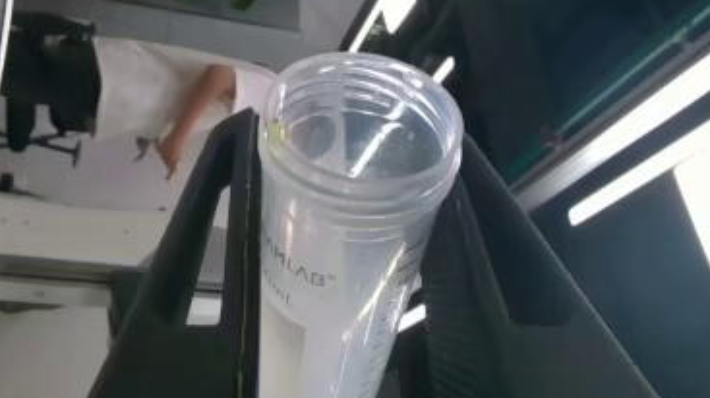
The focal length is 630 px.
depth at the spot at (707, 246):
10.3 ft
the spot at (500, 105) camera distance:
14.7 ft
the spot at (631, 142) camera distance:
11.7 ft
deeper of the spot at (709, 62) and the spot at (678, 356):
the spot at (678, 356)
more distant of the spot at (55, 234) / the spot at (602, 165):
the spot at (602, 165)
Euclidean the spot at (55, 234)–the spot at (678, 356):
10.8 ft
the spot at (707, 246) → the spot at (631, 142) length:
2.3 ft
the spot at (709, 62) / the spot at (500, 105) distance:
5.3 ft
